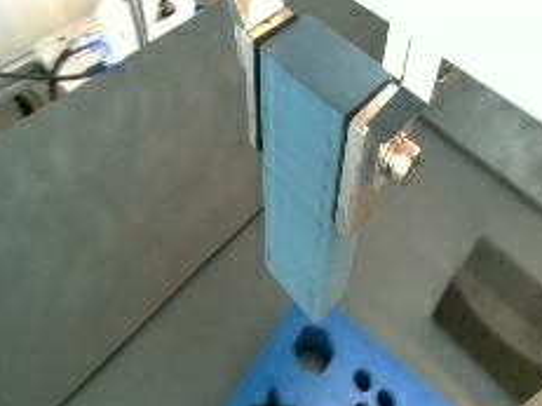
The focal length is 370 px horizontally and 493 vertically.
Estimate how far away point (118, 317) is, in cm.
42.0
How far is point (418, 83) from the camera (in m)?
0.098
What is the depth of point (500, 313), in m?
0.451
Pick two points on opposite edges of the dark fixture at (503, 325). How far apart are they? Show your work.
Physical size: about 10.8 cm
Opposite edges: (475, 360), (538, 284)
Size in pixels = sqrt((538 - 475)^2 + (360 - 284)^2) = 99 px
